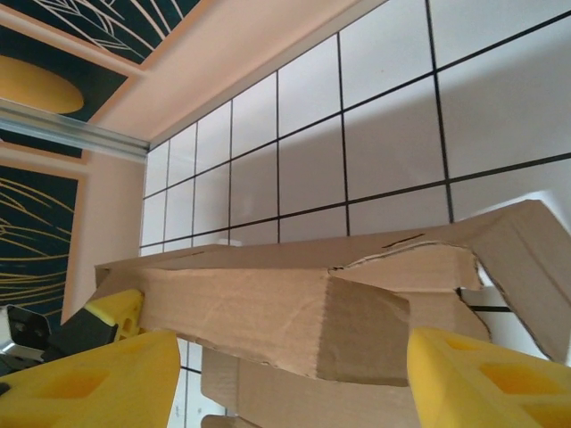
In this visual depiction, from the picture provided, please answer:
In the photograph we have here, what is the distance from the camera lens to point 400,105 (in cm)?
32.5

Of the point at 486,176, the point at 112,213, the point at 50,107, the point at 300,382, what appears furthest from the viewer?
the point at 112,213

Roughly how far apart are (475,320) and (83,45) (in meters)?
0.563

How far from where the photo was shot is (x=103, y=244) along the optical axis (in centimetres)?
71.5

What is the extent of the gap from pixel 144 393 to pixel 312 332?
91 mm

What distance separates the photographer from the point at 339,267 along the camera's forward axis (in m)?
0.156

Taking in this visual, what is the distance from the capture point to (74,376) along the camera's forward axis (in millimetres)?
70

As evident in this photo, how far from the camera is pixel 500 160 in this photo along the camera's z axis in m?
0.260

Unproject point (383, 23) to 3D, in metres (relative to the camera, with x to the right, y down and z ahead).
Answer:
(0.098, -0.195, 0.351)

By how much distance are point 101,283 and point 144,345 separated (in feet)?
0.984

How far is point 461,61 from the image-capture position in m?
0.290

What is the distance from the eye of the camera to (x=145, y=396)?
74 millimetres

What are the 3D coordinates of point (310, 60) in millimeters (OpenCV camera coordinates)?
(30, -189, 420)

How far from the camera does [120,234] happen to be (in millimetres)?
740

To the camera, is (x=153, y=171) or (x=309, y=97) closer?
(x=309, y=97)

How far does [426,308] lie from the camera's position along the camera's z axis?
283 mm

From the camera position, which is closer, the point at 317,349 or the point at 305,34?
the point at 317,349

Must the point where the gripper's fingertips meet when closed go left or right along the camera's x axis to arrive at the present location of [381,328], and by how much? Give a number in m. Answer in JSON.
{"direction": "right", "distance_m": 0.044}

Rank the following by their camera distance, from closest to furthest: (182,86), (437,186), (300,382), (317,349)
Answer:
(317,349) → (437,186) → (300,382) → (182,86)

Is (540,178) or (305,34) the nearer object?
(540,178)

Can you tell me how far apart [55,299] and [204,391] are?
0.368 metres

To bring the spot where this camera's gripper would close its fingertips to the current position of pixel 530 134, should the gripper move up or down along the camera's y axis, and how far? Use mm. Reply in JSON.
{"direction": "up", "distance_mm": 94}

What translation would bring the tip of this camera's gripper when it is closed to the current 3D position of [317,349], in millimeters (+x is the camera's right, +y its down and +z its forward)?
(11, 21, 56)

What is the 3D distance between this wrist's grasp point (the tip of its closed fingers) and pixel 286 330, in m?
0.073

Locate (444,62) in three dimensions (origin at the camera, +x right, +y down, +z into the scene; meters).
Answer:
(0.137, -0.133, 0.300)

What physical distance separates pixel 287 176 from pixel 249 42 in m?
0.197

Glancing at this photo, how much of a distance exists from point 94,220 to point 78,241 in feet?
0.167
